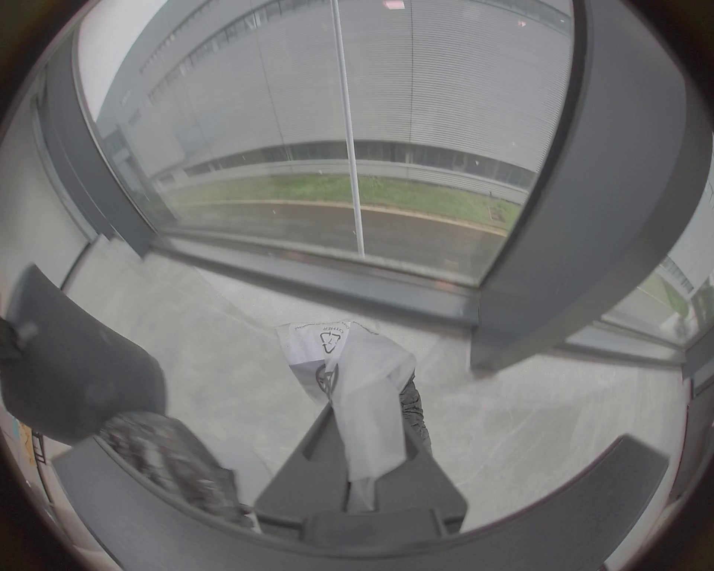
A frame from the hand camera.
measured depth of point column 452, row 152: 206 mm
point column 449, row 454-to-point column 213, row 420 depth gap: 56 mm
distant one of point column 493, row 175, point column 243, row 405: point column 243, row 405
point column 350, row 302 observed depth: 437 mm
